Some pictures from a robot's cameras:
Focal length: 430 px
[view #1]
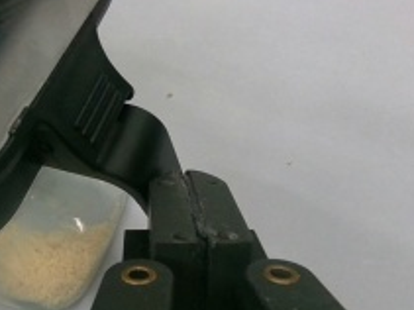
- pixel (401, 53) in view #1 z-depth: 20.2 cm
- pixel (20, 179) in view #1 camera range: 9.2 cm
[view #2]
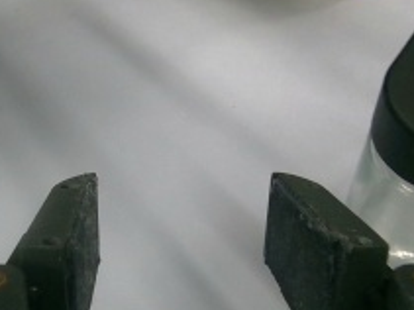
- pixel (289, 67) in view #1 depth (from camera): 20.2 cm
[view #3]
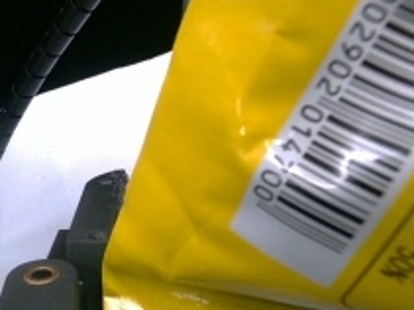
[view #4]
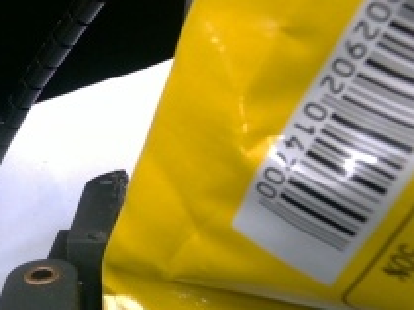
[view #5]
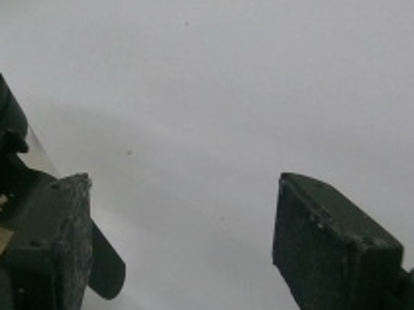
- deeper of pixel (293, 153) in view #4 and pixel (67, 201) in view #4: Pixel (67, 201) in view #4
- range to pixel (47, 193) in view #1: 17.3 cm
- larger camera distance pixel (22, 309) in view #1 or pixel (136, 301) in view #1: Pixel (22, 309) in view #1
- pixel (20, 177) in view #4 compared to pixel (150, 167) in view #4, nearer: Pixel (150, 167) in view #4
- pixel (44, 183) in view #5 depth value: 9.6 cm
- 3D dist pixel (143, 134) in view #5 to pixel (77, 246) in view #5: 14.4 cm
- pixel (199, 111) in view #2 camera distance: 21.2 cm
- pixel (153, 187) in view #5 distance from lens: 20.3 cm
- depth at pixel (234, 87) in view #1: 19.8 cm
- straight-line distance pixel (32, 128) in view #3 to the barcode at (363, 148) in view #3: 35.4 cm
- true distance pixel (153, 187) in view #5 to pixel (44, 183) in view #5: 10.8 cm
